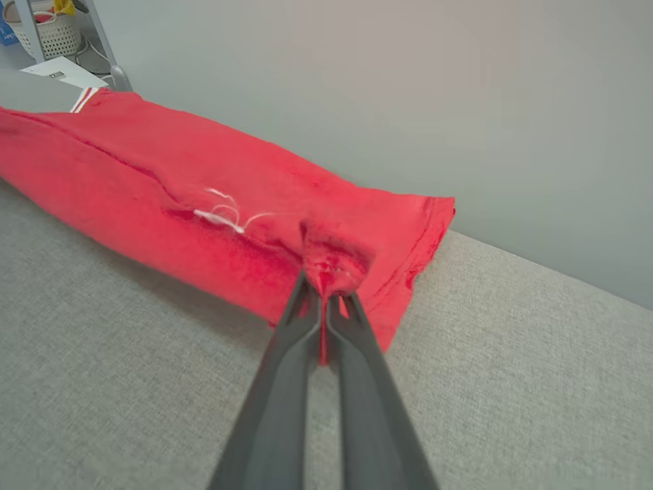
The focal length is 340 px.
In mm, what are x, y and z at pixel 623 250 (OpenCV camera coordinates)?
(366, 6, 417)

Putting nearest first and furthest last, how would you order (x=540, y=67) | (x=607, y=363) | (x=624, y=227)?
(x=607, y=363)
(x=540, y=67)
(x=624, y=227)

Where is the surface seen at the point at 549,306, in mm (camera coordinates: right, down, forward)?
(175, 48, 268)

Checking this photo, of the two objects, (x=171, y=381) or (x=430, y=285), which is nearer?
(x=171, y=381)

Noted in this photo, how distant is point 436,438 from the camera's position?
19.1 centimetres

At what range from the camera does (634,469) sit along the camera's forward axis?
0.634ft

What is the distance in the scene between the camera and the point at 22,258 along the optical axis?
232 millimetres

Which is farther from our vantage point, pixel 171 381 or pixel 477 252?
pixel 477 252

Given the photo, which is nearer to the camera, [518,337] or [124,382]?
[124,382]

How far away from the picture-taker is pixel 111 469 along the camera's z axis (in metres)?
0.163

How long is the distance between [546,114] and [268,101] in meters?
0.386

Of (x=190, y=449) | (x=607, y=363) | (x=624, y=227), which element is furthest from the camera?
(x=624, y=227)

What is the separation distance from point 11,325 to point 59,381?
0.057 metres

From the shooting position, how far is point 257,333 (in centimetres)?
21.6

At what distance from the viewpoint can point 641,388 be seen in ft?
0.749

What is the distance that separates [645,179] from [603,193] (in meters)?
0.039

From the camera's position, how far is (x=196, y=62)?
559 millimetres

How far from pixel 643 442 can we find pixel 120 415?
1.029 ft

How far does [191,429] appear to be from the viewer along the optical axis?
0.584 ft

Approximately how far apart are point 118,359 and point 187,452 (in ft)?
0.234

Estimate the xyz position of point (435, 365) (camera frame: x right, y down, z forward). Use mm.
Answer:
(70, 78, 219)

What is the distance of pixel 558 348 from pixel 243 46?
0.531 metres

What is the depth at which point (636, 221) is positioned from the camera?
0.387 meters
